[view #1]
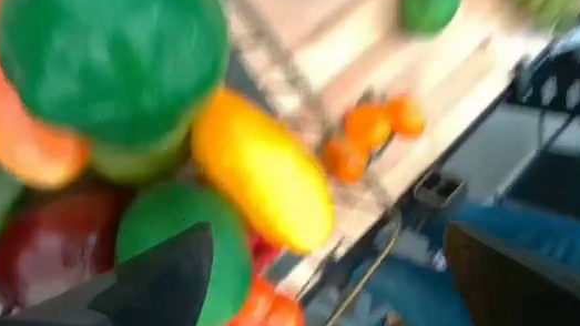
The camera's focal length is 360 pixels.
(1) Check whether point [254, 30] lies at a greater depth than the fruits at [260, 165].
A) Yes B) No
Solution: A)
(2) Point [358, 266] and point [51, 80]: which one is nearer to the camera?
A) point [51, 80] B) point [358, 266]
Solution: A)
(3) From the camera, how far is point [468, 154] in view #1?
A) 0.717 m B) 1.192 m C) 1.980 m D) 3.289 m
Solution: C)
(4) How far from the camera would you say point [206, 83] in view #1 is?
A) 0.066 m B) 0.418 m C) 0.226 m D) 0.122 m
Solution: D)
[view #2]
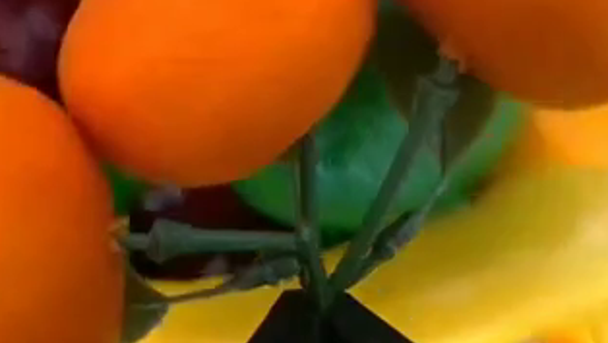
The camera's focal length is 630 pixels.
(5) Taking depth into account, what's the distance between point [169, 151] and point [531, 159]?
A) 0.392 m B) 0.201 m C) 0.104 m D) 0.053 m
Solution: C)
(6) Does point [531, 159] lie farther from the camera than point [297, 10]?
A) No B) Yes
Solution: B)
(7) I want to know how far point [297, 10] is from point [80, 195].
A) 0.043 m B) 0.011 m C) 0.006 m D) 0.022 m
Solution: A)
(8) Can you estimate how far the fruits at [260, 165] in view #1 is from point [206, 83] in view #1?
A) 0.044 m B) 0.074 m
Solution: B)
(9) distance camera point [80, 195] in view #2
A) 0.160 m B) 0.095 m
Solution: B)
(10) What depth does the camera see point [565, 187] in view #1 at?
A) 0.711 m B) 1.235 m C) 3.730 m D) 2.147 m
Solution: D)
